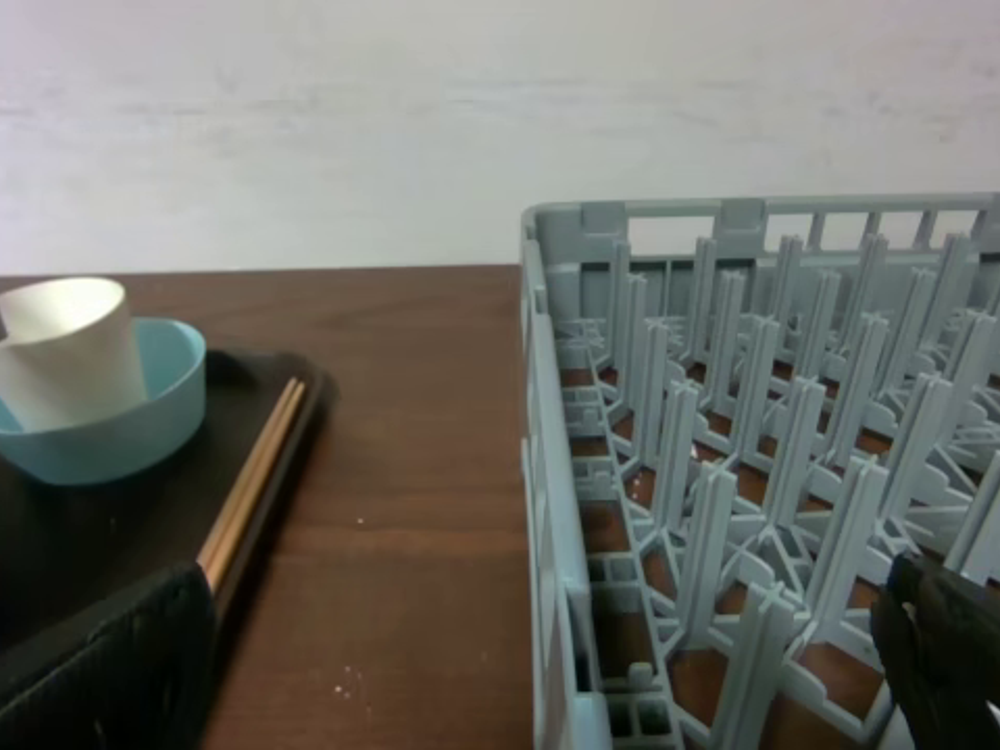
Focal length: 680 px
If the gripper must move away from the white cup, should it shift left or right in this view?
Right
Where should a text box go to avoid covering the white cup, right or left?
Right
